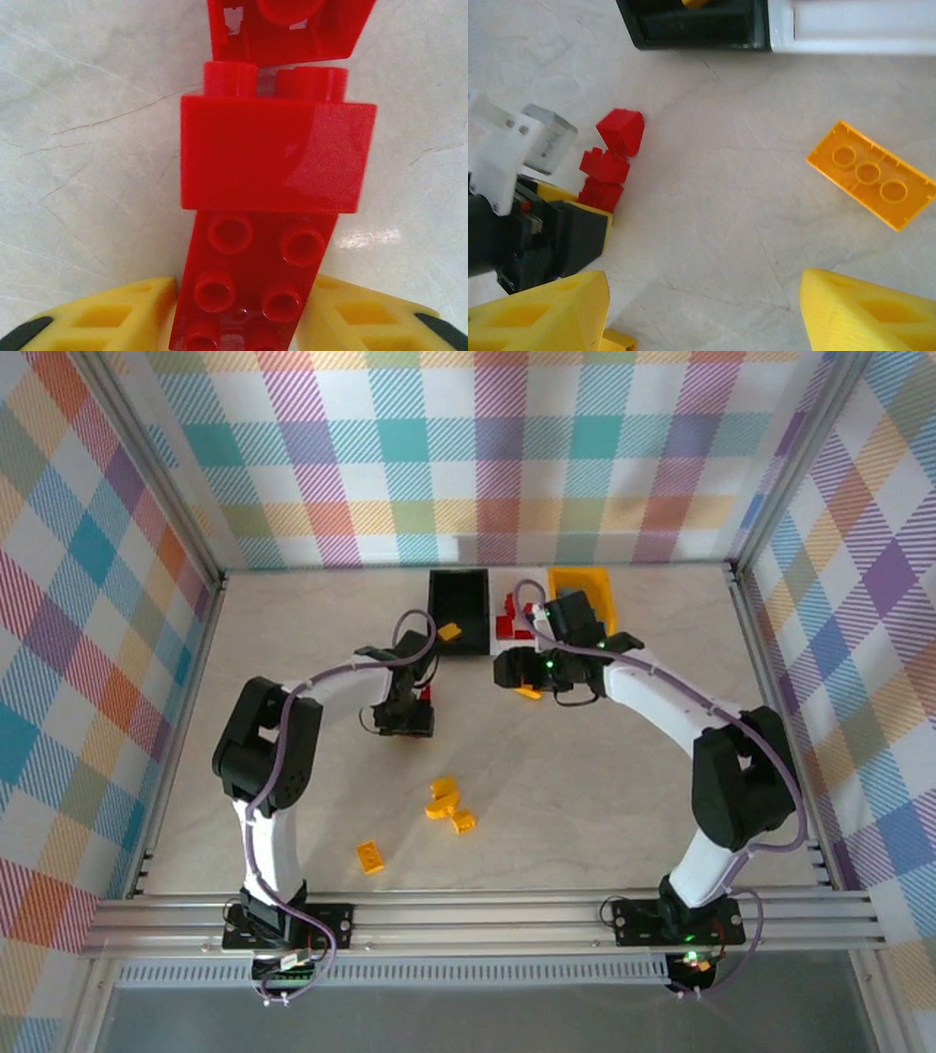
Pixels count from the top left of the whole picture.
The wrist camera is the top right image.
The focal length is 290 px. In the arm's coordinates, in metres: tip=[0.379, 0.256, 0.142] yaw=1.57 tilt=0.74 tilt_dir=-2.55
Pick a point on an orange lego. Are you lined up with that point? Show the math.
Orange lego: pixel (870, 174)
Where the gripper would land if lowered straight down: (784, 246)
Offset right in the picture ≈ 0.056 m
Offset up in the picture ≈ 0.045 m
Picture right, in the arm's axes = (cos(yaw), sin(yaw)) = (cos(1.57), sin(1.57)) = (0.001, 1.000)
Picture up, in the arm's axes = (-sin(yaw), cos(yaw)) = (-1.000, 0.001)
Move = offset right × picture right + offset up × picture up = 0.056 × (0.001, 1.000) + 0.045 × (-1.000, 0.001) = (-0.045, 0.056) m
Target = tip + move = (0.379, 0.256) + (-0.045, 0.056) = (0.334, 0.312) m
Distance to move = √((-0.045)² + 0.056²) = 0.072 m
Lined up (within 0.02 m)? 0.072 ≥ 0.02, so no
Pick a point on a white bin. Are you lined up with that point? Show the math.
White bin: pixel (848, 29)
Where the gripper would land if lowered straight down: (784, 246)
Offset right in the picture ≈ 0.051 m
Offset up in the picture ≈ 0.123 m
Picture right, in the arm's axes = (cos(yaw), sin(yaw)) = (cos(1.57), sin(1.57)) = (0.001, 1.000)
Picture up, in the arm's axes = (-sin(yaw), cos(yaw)) = (-1.000, 0.001)
Move = offset right × picture right + offset up × picture up = 0.051 × (0.001, 1.000) + 0.123 × (-1.000, 0.001) = (-0.123, 0.051) m
Target = tip + move = (0.379, 0.256) + (-0.123, 0.051) = (0.256, 0.307) m
Distance to move = √((-0.123)² + 0.051²) = 0.133 m
Lined up (within 0.02 m)? 0.133 ≥ 0.02, so no
